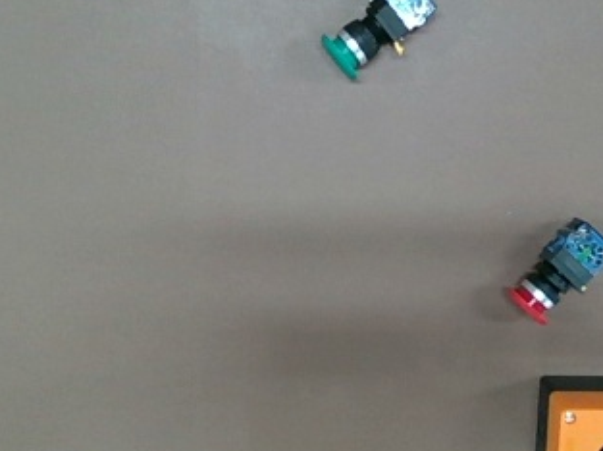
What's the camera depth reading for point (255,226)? Approximately 56.7cm
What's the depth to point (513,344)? Approximately 56.8cm
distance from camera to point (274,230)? Approximately 56.6cm
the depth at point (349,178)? Approximately 55.4cm
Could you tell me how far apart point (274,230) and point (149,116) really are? Approximately 12.5cm
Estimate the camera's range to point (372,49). Approximately 51.4cm
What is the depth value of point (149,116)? Approximately 55.7cm
